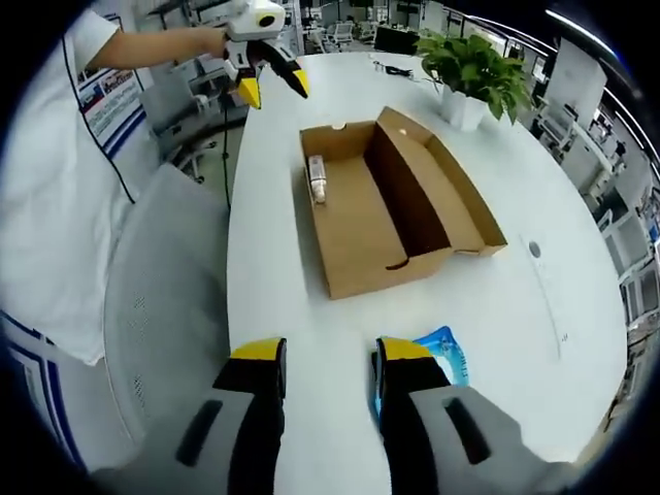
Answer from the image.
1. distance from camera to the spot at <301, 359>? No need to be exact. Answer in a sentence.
Along the camera's viewing axis, the spot at <301, 359> is 10 inches out.
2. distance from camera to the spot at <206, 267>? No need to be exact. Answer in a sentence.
Along the camera's viewing axis, the spot at <206, 267> is 12 inches out.
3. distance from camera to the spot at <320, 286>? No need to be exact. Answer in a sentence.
Along the camera's viewing axis, the spot at <320, 286> is 12 inches out.
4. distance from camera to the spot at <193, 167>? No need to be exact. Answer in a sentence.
Along the camera's viewing axis, the spot at <193, 167> is 62 inches out.
